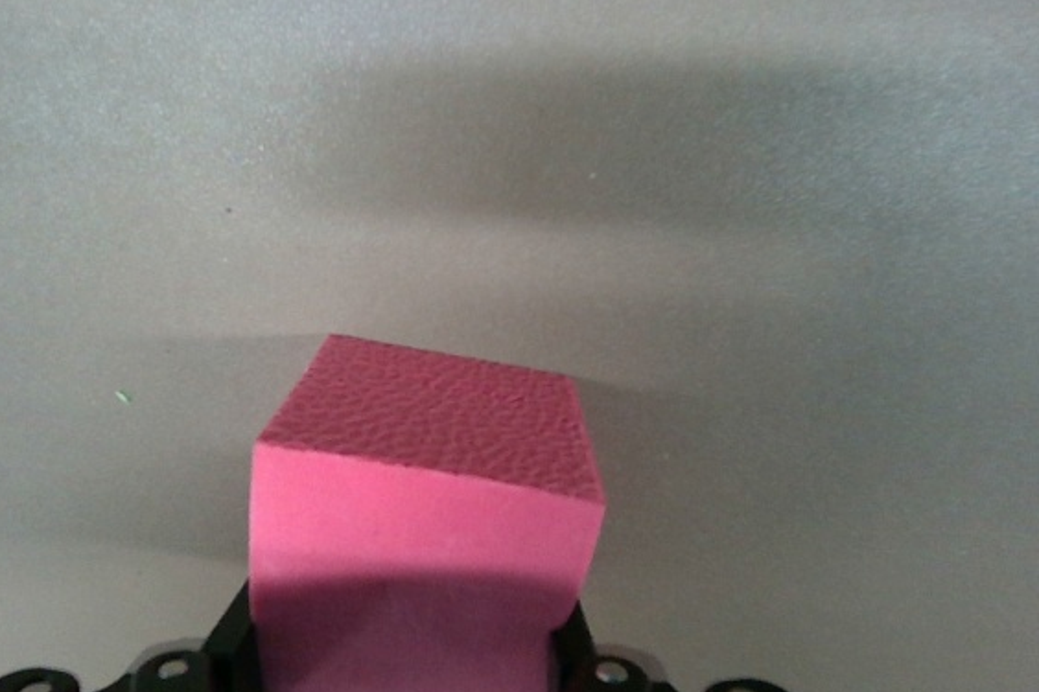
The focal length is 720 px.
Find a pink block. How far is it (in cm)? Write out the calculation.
Location: (426, 514)
Endpoints: (250, 520), (584, 576)
Apparent size = √((584 - 250)² + (576 - 520)²) = 339 px
Actual size ≈ 6.0 cm
Distance = focal length · actual size / apparent size = 720 · 6.0 / 339 = 12.7 cm
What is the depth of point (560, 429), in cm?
14.7
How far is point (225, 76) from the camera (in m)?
0.155
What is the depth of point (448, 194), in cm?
16.2
